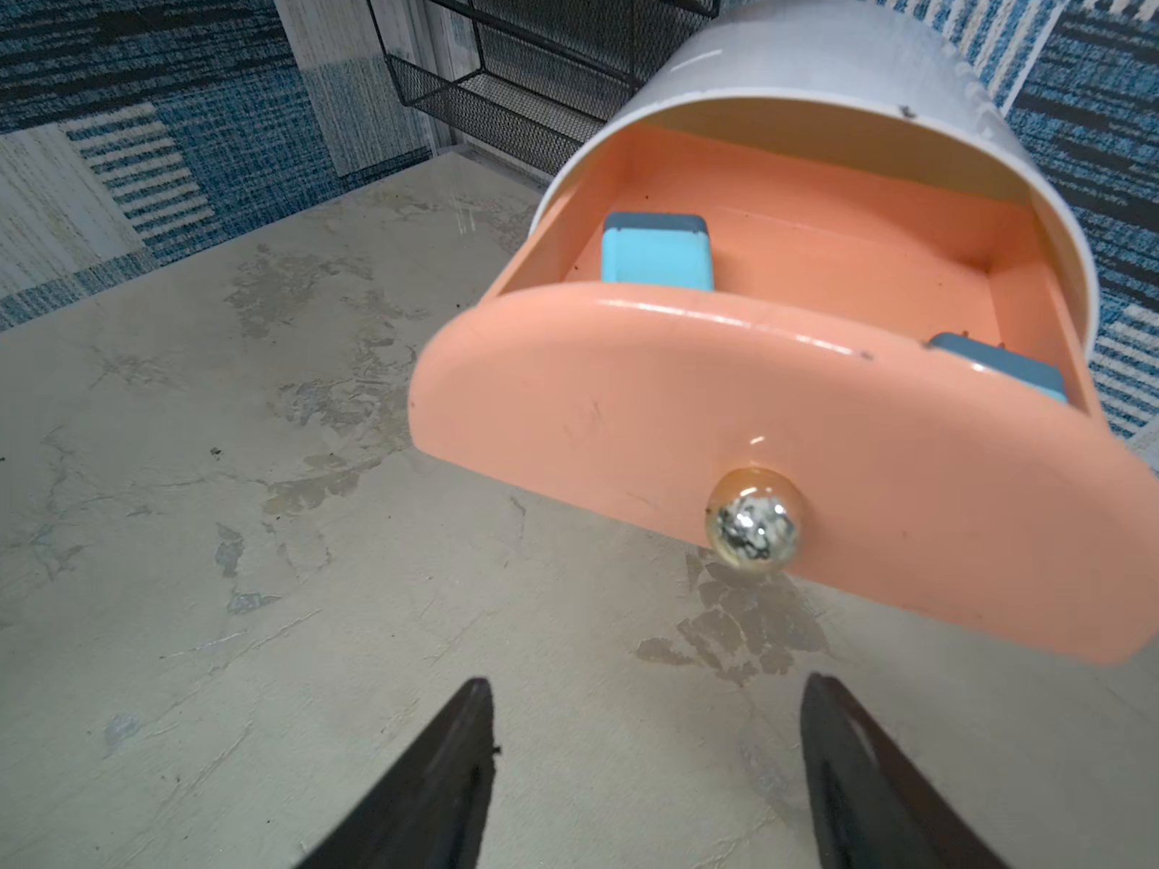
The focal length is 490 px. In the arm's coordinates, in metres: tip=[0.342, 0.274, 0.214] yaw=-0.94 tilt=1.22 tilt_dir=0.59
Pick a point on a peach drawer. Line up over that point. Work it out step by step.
Peach drawer: at (792, 421)
Going straight down, the gripper lands at: (616, 840)
Offset right in the image ≈ 0.024 m
Offset up in the image ≈ 0.040 m
Image right, in the arm's axes = (cos(yaw), sin(yaw)) = (cos(-0.94), sin(-0.94)) = (0.590, -0.808)
Image up, in the arm's axes = (-sin(yaw), cos(yaw)) = (0.808, 0.590)
Move = offset right * image right + offset up * image up = 0.024 * (0.590, -0.808) + 0.040 * (0.808, 0.590) = (0.046, 0.004) m
Goal = tip + move = (0.342, 0.274) + (0.046, 0.004) = (0.388, 0.278) m
Distance to move = sqrt(0.046^2 + 0.004^2) = 0.046 m
Lined up already (within 0.02 m)? 0.046 >= 0.02, so no
